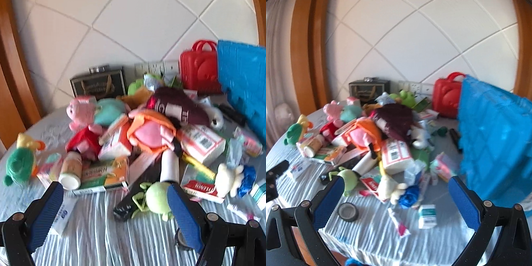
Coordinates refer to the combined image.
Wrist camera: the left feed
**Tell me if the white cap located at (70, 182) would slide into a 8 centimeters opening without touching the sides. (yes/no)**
yes

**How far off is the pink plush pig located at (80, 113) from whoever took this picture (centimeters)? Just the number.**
43.9

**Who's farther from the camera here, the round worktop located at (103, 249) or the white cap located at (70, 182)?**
white cap

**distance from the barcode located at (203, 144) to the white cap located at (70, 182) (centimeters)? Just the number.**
32.3

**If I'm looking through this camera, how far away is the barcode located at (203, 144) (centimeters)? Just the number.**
33.3

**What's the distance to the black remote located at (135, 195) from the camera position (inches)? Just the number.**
12.3

